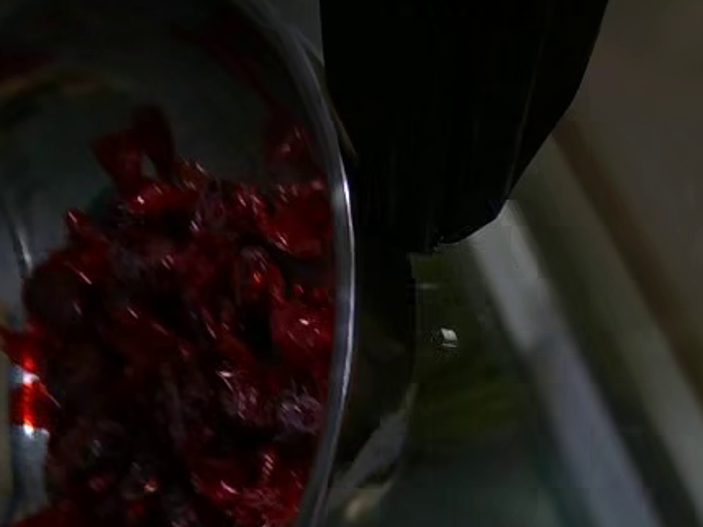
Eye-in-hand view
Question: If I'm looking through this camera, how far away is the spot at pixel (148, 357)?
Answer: Around 17.3 cm.

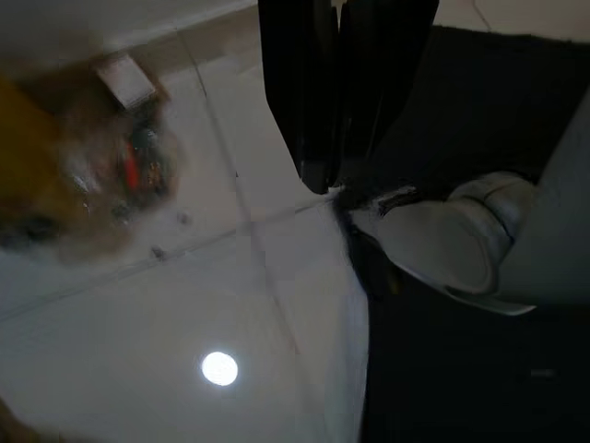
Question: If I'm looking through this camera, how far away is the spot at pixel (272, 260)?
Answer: Around 63.6 cm.

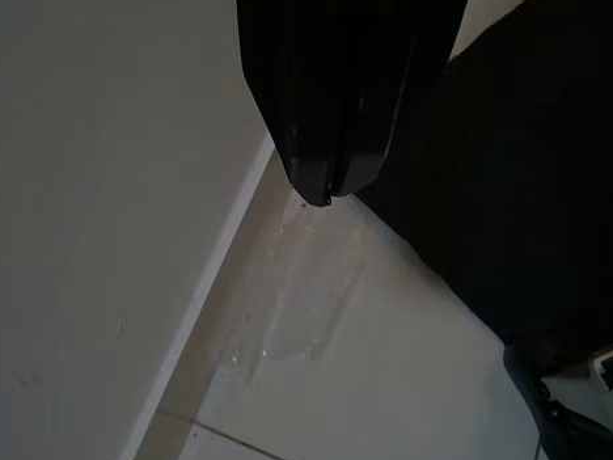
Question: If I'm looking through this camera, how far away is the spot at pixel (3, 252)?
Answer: Around 32.9 cm.

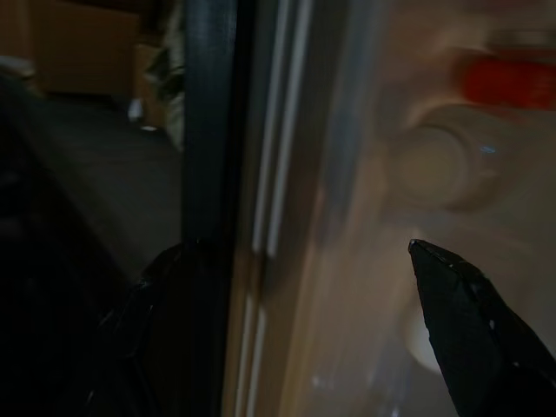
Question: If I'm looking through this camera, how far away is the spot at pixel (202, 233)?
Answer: Around 11.5 cm.

